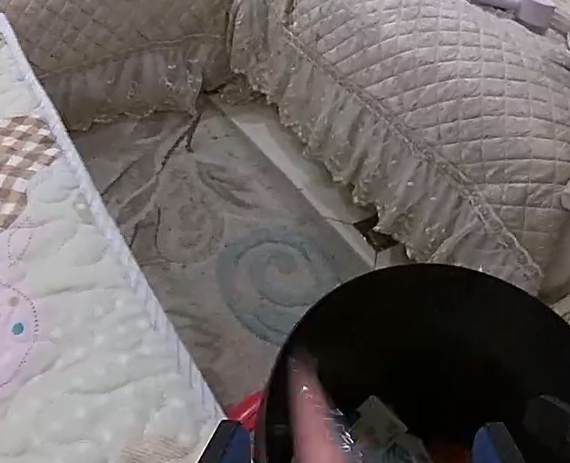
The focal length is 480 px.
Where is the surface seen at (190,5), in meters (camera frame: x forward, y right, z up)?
(0.938, -0.215, 0.491)

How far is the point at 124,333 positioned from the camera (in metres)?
0.19

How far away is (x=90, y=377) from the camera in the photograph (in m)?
0.17

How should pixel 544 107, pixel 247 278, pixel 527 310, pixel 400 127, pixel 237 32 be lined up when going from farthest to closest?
pixel 237 32, pixel 247 278, pixel 400 127, pixel 544 107, pixel 527 310

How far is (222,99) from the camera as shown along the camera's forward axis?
3.721ft

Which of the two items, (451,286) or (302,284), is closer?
(451,286)

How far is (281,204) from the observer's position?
940 millimetres

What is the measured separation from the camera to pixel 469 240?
64.2 cm

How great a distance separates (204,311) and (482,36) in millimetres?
622

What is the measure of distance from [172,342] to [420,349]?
0.17 meters

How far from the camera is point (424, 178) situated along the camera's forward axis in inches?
28.05

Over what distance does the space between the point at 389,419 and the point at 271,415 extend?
7.18 inches

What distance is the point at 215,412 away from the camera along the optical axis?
178 mm

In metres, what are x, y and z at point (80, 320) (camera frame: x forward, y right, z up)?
(0.187, -0.088, -0.034)

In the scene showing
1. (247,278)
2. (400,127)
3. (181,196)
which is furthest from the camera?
(181,196)

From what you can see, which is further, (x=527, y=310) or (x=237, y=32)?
(x=237, y=32)

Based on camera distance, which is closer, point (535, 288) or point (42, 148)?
point (42, 148)

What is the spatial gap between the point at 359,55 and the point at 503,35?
0.797ft

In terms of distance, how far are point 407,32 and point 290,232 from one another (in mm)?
417

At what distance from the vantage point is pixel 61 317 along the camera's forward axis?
0.612ft

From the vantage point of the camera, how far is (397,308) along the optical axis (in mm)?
268

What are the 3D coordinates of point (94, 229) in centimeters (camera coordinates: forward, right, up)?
(22.3, -9.4, 0.4)

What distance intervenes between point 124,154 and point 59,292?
0.84 metres
